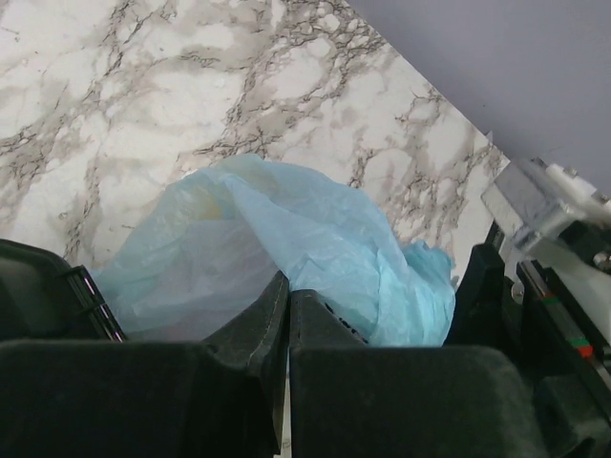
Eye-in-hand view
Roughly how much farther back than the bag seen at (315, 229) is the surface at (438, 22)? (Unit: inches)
By about 12.8 inches.
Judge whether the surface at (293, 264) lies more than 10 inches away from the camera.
no
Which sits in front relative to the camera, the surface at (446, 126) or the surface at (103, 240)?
It's the surface at (103, 240).
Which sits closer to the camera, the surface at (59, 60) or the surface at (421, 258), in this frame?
That would be the surface at (421, 258).
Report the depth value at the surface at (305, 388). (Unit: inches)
Roughly 1.2 inches from the viewpoint.
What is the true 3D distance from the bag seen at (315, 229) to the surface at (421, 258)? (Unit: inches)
1.9 inches
